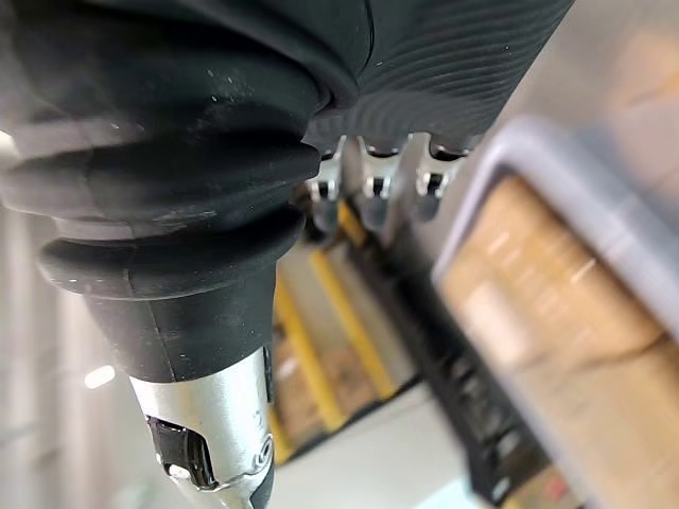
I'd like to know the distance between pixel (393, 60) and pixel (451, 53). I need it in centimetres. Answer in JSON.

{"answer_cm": 1.3}

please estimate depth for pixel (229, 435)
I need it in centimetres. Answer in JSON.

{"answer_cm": 8.3}

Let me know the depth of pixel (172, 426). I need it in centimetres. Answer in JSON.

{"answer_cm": 7.7}

